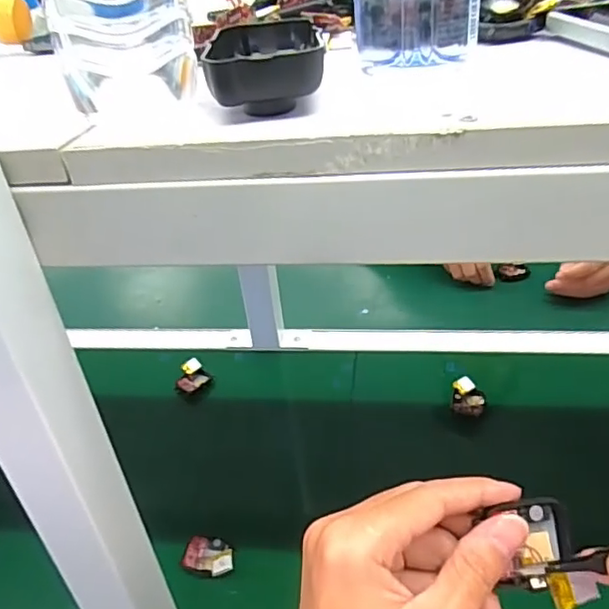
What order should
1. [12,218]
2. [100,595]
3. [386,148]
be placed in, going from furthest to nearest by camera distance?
[100,595]
[12,218]
[386,148]

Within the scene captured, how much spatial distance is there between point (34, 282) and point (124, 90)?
0.376ft

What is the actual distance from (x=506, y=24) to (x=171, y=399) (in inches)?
22.37

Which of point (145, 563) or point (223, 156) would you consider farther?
point (145, 563)

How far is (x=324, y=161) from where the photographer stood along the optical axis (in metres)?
0.232

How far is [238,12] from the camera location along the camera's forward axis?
421 mm

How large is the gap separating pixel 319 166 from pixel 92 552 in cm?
26.0

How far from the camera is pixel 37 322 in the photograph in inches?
10.87

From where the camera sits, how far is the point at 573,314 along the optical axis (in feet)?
2.787

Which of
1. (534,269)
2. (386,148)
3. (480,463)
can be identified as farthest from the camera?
(480,463)

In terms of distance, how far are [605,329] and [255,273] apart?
0.514 metres

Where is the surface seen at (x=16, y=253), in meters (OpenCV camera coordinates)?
(-0.130, -0.023, 0.261)

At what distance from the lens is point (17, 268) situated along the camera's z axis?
26.1 cm

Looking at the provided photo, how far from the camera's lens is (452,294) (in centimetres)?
88.5

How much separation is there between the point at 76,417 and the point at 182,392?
0.447 meters

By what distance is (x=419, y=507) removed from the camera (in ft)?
0.826

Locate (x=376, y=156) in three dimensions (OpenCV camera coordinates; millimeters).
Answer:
(28, -59, 228)

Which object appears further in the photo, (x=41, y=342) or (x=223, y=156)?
(x=41, y=342)

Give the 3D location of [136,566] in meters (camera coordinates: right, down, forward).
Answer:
(-0.109, 0.170, 0.374)

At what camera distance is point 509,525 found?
25.3 cm

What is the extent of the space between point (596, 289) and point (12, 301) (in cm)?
76.0

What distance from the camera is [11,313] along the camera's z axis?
0.847ft

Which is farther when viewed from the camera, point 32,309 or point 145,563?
point 145,563
